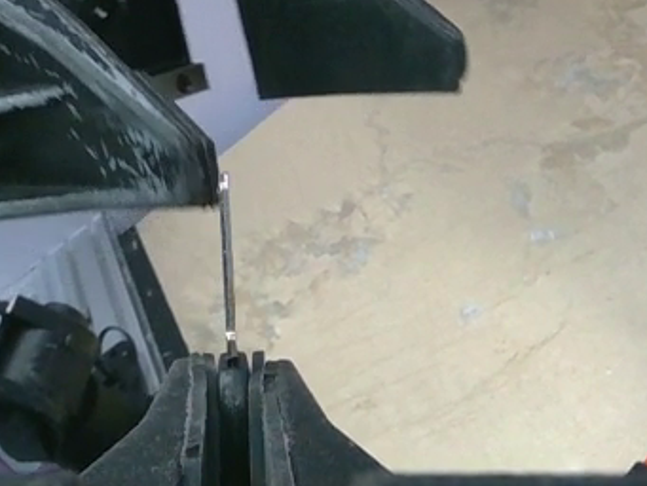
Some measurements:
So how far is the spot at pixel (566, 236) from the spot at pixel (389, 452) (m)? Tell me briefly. Best guess: 0.175 meters.
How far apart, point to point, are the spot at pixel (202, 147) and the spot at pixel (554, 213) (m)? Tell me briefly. Around 0.441 meters.
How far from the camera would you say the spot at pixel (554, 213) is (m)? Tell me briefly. 0.553 meters from the camera.
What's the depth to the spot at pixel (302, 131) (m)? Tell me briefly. It's about 0.749 meters away.
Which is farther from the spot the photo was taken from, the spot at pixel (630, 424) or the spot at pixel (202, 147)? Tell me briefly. The spot at pixel (630, 424) is the more distant one.
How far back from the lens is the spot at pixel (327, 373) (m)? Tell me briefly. Depth: 0.566 meters.
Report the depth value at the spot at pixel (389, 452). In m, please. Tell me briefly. Maybe 0.504 meters.
